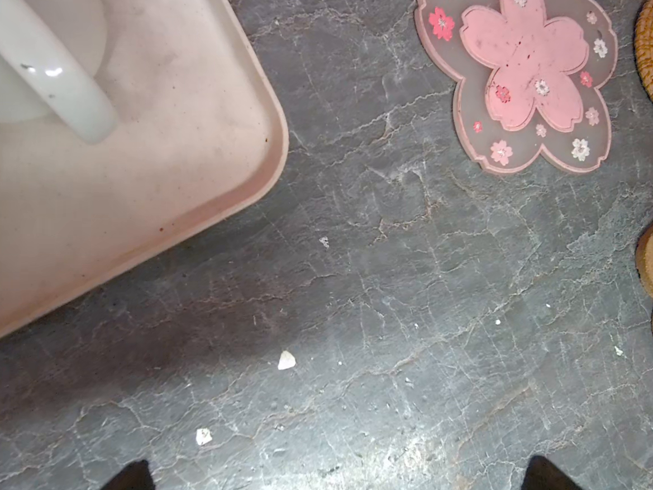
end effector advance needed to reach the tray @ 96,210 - 3.9 in
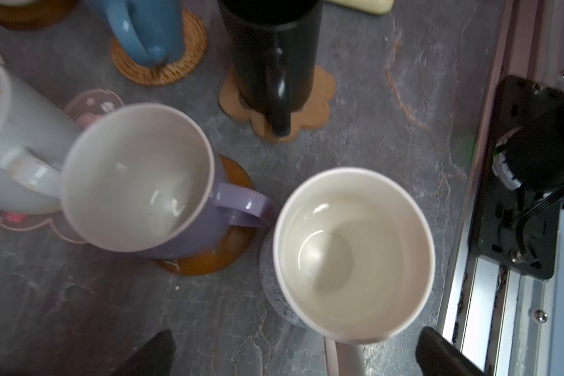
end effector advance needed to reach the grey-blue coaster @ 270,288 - 4.0 in
